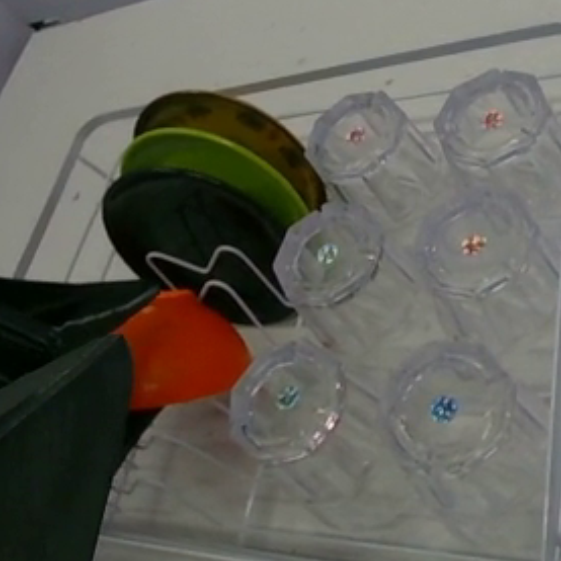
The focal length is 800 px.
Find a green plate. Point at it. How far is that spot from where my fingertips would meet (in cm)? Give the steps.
Where the fingertips would meet: pixel (359, 325), depth ≈ 14.9 cm
Green plate: pixel (195, 150), depth ≈ 49.6 cm
Forward = object depth - fingertip depth = 49.6 - 14.9 = 34.7 cm
Right of the fingertips ≈ -10.5 cm
Down from the fingertips ≈ -6.7 cm
Distance = √(forward² + right² + down²) = √(34.7² + (-10.5)² + (-6.7)²) = 36.9 cm
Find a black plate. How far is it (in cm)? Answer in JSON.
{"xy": [181, 215], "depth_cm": 51.5}
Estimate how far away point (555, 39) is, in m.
0.591
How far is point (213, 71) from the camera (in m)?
0.781
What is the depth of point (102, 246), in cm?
71.8
